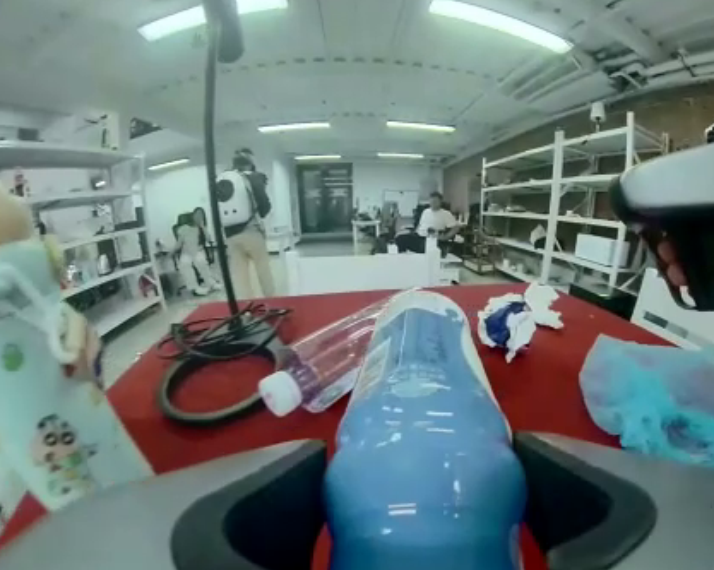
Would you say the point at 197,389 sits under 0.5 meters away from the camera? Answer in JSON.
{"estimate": true}
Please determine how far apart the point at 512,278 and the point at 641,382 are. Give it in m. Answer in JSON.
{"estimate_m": 4.04}
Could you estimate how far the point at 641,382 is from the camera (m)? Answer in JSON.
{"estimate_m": 0.13}
